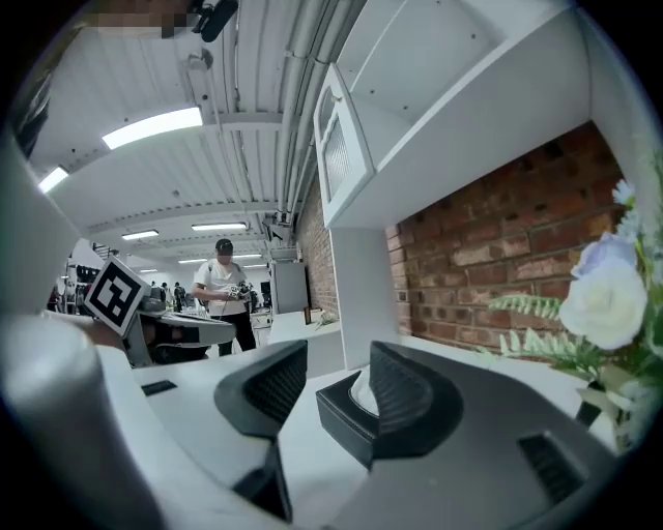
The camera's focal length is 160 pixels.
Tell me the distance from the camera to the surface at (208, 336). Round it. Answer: 0.19 m
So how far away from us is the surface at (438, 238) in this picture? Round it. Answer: 0.45 m
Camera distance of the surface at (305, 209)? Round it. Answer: 2.50 m
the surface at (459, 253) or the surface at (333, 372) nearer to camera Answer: The surface at (459, 253)
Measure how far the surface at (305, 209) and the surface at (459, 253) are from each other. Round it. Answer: 2.45 m
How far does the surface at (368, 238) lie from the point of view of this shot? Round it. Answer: 0.57 m
